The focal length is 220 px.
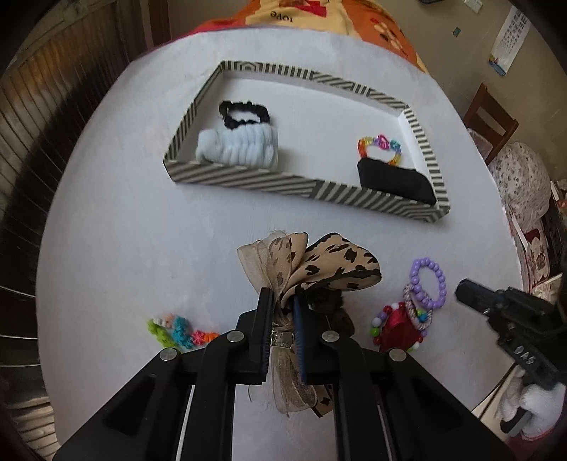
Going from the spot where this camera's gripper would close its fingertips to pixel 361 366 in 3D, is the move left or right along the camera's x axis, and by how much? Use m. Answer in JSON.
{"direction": "right", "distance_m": 0.026}

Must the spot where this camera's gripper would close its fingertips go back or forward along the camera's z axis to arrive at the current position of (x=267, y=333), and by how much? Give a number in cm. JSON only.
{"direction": "back", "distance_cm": 5.0}

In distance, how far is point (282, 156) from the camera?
0.24 m

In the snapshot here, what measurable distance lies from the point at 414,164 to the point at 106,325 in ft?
1.46

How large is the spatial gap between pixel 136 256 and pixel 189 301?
0.230ft

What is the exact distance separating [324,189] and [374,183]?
0.06 metres

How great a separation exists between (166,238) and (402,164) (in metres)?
0.32

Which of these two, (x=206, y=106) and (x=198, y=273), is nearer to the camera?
(x=198, y=273)

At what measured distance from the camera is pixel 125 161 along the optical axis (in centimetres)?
20.4

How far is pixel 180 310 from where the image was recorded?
0.17 metres

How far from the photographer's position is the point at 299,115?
0.27 m

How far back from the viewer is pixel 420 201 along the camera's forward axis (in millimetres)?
223

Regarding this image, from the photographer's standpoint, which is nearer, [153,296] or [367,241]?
[153,296]

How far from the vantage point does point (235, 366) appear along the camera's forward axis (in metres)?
0.07

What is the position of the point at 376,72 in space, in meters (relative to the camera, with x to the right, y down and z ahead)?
(0.196, -0.346, 0.329)

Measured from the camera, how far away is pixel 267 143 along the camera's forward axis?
198mm

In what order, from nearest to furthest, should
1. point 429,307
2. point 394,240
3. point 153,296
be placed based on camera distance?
point 153,296
point 429,307
point 394,240

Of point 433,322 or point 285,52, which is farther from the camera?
point 285,52

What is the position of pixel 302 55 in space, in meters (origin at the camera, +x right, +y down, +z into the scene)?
(0.035, -0.338, 0.299)

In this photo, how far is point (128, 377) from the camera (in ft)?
0.43

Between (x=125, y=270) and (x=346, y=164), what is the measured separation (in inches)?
10.72

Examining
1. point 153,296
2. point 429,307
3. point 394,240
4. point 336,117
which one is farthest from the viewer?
point 336,117

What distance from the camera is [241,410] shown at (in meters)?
0.14

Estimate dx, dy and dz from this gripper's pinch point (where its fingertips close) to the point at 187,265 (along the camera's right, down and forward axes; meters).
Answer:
(-0.086, -0.010, 0.050)

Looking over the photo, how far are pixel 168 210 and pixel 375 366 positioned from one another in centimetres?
21.0

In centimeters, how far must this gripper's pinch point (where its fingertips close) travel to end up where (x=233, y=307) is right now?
6.7

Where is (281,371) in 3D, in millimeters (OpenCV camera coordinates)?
(-1, 78, 110)
